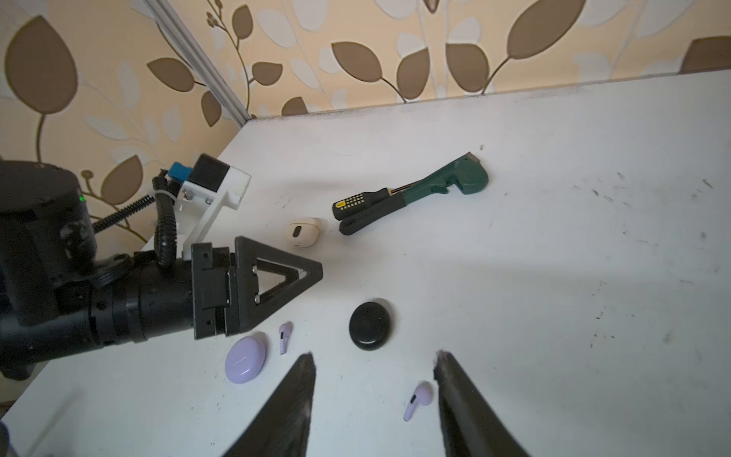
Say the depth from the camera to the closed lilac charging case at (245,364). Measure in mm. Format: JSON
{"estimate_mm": 304}
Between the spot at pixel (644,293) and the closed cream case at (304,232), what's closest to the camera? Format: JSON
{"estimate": "spot at pixel (644,293)"}
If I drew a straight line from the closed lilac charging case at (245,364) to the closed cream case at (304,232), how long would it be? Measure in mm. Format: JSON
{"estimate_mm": 173}
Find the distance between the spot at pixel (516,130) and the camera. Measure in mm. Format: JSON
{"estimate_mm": 406}
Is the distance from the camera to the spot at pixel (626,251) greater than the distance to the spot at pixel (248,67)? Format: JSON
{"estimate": false}
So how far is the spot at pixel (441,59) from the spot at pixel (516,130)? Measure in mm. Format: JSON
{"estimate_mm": 197}
